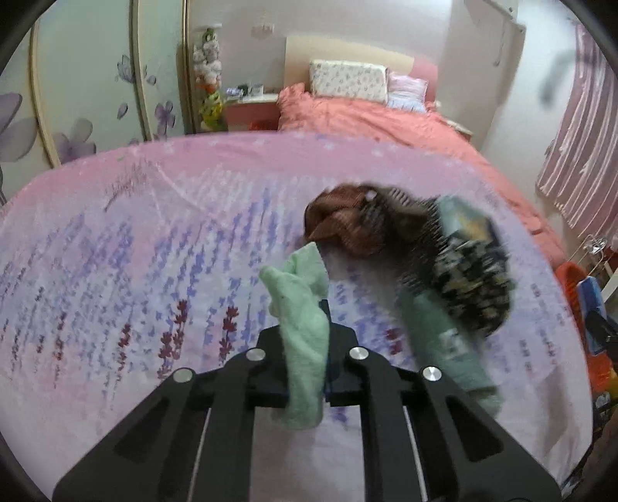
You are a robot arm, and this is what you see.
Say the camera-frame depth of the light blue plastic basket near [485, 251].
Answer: Not in this picture
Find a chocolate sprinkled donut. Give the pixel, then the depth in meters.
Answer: No chocolate sprinkled donut in view
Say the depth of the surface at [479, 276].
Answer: About 0.137 metres
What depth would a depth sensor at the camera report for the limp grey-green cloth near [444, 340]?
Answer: About 0.127 metres
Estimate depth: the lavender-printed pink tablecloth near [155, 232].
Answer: About 0.197 metres
